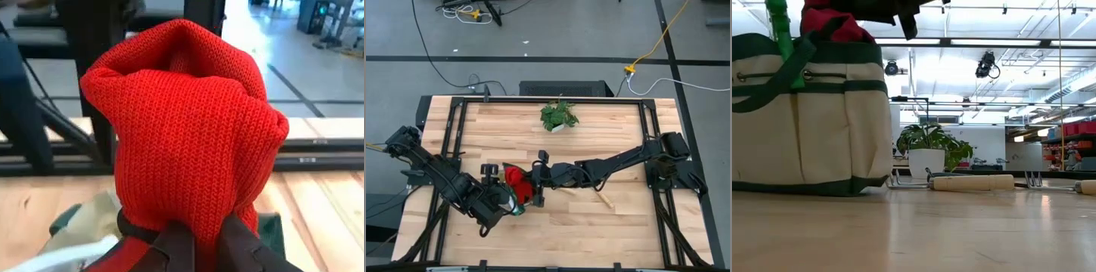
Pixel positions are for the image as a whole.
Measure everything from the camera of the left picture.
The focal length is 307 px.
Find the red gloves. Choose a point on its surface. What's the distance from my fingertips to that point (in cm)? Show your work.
Where the fingertips would meet: pixel (195, 221), depth ≈ 10.9 cm
Red gloves: pixel (192, 201), depth ≈ 8.9 cm
Forward = object depth - fingertip depth = 8.9 - 10.9 = -2.0 cm
Right of the fingertips ≈ -0.3 cm
Down from the fingertips ≈ -0.9 cm
Distance = sqrt(forward^2 + right^2 + down^2) = sqrt((-2.0)^2 + (-0.3)^2 + (-0.9)^2) = 2.2 cm
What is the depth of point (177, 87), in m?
0.092
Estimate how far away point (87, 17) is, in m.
0.119
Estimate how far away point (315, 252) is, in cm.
37.3
